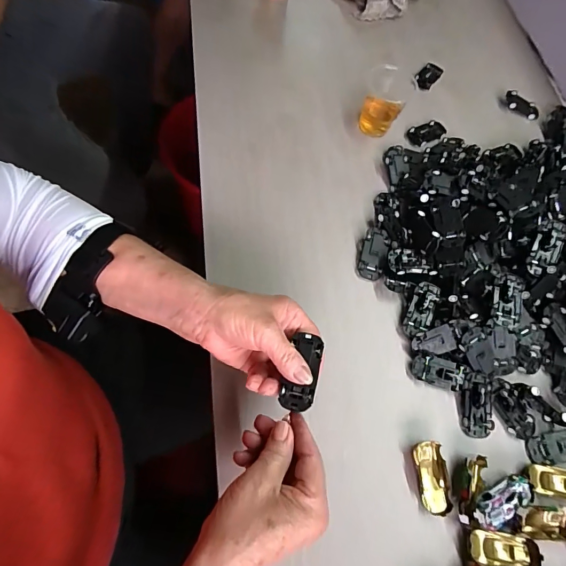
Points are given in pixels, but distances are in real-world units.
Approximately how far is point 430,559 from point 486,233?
0.33 m

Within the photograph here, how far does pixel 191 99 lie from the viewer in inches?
40.25

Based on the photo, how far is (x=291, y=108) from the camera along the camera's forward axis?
570 mm

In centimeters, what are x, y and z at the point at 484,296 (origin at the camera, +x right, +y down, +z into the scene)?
(23.8, 1.6, 46.4)

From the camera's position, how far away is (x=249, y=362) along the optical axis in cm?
35.7

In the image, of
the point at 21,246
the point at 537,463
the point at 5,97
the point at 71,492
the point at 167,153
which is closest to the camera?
the point at 71,492

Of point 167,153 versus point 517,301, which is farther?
point 167,153

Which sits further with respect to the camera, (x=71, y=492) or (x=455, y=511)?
(x=455, y=511)

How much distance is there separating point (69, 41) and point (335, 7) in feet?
2.09

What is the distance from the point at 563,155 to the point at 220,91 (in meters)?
0.48

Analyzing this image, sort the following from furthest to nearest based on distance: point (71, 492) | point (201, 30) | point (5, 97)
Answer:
point (5, 97) → point (201, 30) → point (71, 492)

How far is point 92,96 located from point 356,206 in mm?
802

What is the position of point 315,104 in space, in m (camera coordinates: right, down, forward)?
(0.049, -0.265, 0.583)

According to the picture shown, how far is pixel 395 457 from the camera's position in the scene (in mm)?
397

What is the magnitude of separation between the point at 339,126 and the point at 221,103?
17.1 centimetres

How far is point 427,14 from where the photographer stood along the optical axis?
72.3 centimetres

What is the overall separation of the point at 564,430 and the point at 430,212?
27.4 cm

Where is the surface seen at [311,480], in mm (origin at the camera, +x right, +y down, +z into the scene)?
(20, 141, 280)

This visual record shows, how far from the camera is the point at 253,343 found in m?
0.32

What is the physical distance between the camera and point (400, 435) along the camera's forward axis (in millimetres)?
406

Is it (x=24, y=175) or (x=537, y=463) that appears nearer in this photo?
(x=24, y=175)

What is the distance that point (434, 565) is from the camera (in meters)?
0.36

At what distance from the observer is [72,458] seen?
31.4cm
